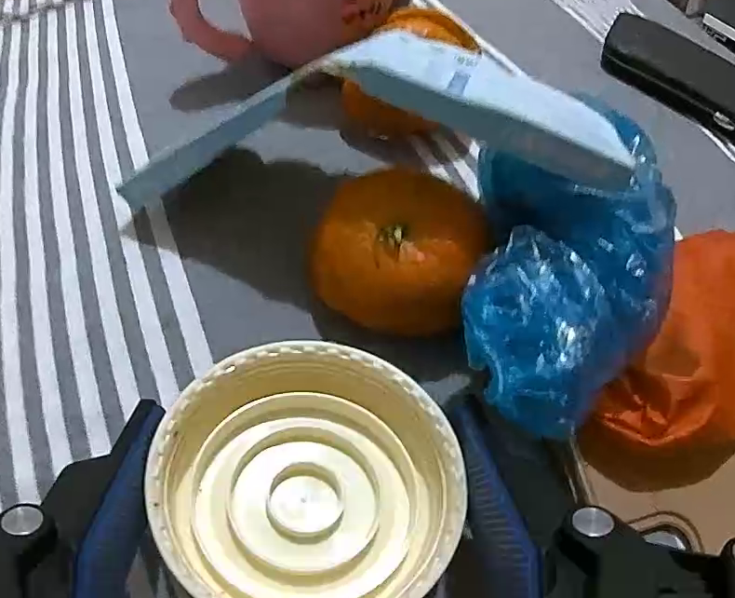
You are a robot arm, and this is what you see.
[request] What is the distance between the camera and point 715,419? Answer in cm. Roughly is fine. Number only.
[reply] 12
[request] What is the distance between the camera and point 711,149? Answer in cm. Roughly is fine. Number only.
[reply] 25
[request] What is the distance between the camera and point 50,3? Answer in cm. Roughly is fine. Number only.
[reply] 25
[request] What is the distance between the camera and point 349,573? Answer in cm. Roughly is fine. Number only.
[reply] 9
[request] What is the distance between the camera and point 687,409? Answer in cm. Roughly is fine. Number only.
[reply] 12
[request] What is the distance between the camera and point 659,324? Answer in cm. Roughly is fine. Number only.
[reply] 13
